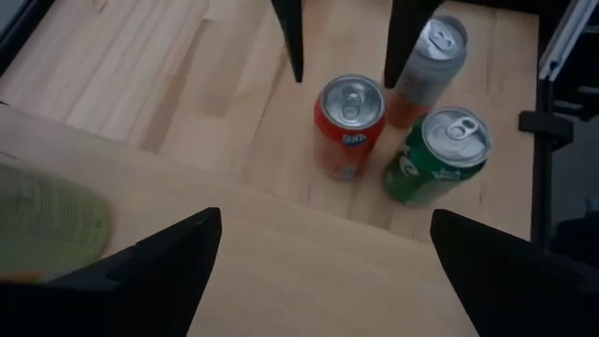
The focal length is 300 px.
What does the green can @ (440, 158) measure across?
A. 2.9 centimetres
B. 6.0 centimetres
B
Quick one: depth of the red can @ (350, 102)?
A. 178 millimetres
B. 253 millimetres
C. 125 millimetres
B
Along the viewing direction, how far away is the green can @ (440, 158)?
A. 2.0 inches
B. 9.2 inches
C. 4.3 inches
B
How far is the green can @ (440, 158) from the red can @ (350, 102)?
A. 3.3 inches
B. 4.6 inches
A
